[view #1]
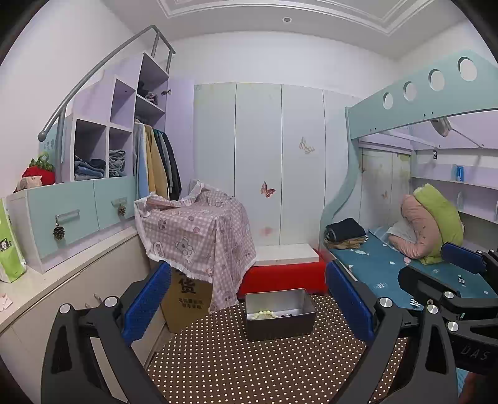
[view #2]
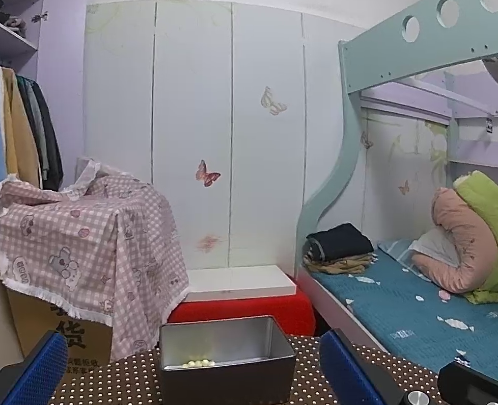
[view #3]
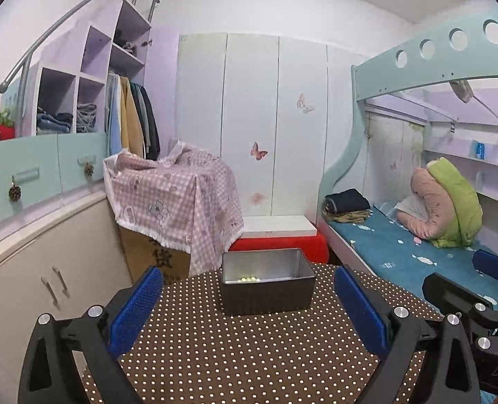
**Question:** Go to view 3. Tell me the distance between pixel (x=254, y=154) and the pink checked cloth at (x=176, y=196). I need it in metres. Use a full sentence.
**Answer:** Pixel (x=254, y=154) and the pink checked cloth at (x=176, y=196) sit about 0.89 m from each other.

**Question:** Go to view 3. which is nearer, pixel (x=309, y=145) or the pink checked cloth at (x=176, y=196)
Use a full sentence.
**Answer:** Measured from the camera, the closer of pixel (x=309, y=145) and the pink checked cloth at (x=176, y=196) is the pink checked cloth at (x=176, y=196).

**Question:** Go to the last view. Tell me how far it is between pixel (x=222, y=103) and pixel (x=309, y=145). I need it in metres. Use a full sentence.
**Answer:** Pixel (x=222, y=103) and pixel (x=309, y=145) are 0.73 m apart.

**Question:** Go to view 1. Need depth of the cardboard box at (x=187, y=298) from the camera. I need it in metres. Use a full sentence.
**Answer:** The camera sees the cardboard box at (x=187, y=298) at a depth of 1.01 m.

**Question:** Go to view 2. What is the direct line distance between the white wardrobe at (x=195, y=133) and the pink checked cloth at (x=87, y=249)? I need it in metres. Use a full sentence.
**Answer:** Measured in 3D, the distance from the white wardrobe at (x=195, y=133) to the pink checked cloth at (x=87, y=249) is 0.95 m.

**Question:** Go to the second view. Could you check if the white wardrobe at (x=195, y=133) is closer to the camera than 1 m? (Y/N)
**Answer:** N.

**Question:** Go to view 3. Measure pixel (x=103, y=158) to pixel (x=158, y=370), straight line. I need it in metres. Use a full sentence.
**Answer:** The estimated distance from pixel (x=158, y=370) to pixel (x=103, y=158) is 1.04 m.

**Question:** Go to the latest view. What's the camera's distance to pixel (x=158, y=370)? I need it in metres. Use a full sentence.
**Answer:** The estimated depth of pixel (x=158, y=370) from the camera is 0.19 m.

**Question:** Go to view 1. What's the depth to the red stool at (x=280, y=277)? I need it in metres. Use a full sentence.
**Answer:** The camera is separated from the red stool at (x=280, y=277) by 1.40 m.

